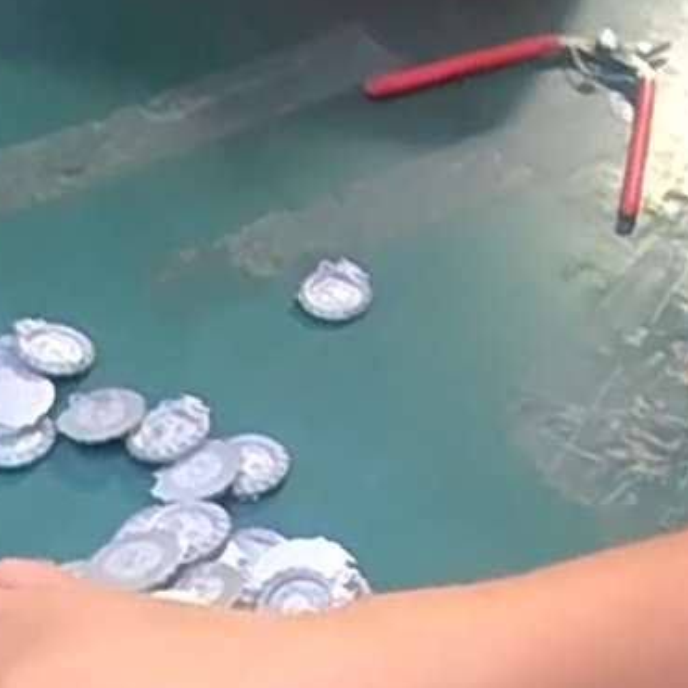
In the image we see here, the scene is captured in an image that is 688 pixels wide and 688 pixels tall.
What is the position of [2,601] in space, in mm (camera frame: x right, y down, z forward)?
(-78, 59, 296)

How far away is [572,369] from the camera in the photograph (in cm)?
47.6

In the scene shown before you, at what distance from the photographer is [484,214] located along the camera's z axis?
1.783ft

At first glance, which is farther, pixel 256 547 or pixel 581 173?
pixel 581 173

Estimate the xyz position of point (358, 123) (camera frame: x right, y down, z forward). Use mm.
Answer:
(7, -98, 584)

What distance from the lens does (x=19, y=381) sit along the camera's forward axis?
1.517 ft

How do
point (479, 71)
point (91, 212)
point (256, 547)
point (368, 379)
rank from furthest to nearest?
point (479, 71)
point (91, 212)
point (368, 379)
point (256, 547)

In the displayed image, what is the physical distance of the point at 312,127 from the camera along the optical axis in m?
0.58

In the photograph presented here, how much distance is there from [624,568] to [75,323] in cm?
25.7

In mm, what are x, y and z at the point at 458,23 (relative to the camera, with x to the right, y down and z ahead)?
(62, -169, 693)

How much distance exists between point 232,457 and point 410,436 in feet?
0.21

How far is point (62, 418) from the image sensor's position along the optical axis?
0.45 m

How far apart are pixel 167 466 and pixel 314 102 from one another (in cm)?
22.1

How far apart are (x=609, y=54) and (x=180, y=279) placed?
244 mm

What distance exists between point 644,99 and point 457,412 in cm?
21.1

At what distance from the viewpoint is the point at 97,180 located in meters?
0.56

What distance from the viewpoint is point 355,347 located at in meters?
0.48

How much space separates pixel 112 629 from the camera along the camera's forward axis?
27.8 cm

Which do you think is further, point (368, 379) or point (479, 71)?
point (479, 71)

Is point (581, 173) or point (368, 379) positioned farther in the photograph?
point (581, 173)

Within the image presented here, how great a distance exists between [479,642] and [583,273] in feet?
0.85

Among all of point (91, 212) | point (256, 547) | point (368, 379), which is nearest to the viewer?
point (256, 547)

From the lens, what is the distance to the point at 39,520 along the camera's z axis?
0.43 m
